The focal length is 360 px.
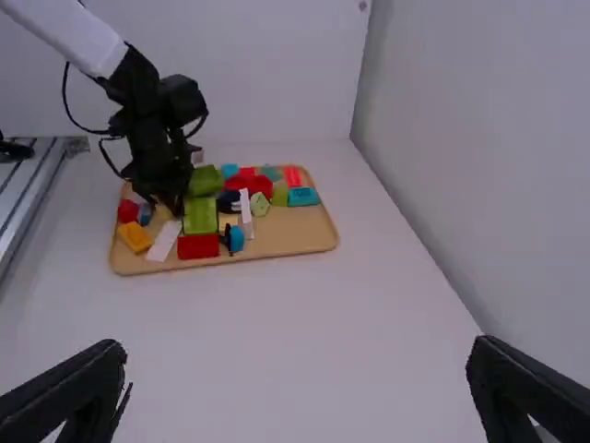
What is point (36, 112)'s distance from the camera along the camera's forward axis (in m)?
0.74

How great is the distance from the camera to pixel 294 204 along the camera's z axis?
0.70 metres

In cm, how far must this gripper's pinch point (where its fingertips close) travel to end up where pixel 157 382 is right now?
40.6

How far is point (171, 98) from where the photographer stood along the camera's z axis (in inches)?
20.60

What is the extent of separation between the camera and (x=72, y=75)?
0.71 m

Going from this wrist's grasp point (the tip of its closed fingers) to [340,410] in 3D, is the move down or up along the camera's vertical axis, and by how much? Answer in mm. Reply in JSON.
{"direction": "down", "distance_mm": 182}

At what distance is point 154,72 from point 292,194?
32.0cm

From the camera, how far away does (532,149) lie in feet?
1.45

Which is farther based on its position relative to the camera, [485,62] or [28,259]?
[28,259]

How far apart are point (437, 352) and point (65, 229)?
624 mm

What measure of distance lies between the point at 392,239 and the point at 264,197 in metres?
0.25

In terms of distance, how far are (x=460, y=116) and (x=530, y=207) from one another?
0.19 metres

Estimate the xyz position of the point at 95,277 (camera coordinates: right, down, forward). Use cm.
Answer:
(-30.4, 7.8, 54.3)

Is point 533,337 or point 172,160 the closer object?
point 533,337

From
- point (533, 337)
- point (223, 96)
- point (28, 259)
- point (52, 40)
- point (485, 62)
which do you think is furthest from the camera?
point (223, 96)

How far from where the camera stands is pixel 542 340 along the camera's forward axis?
45.3cm

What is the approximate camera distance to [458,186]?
583 mm

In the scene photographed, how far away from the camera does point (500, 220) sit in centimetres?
50.5

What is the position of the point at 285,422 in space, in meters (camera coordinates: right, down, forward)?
(-0.012, 0.223, 0.409)

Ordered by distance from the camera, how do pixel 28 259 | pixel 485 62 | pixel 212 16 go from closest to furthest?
1. pixel 485 62
2. pixel 28 259
3. pixel 212 16

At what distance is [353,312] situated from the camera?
1.743 ft

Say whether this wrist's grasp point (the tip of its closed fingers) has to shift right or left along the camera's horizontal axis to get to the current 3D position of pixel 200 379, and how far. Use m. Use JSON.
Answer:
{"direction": "left", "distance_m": 0.117}

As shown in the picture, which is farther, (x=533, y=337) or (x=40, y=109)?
(x=40, y=109)

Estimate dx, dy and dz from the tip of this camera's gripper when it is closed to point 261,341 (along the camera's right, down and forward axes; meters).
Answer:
(-0.047, 0.119, 0.390)

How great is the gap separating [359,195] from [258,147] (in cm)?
28.4

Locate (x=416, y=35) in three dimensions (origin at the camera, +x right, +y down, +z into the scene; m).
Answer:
(0.218, -0.346, 0.652)

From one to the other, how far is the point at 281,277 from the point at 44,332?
0.33 metres
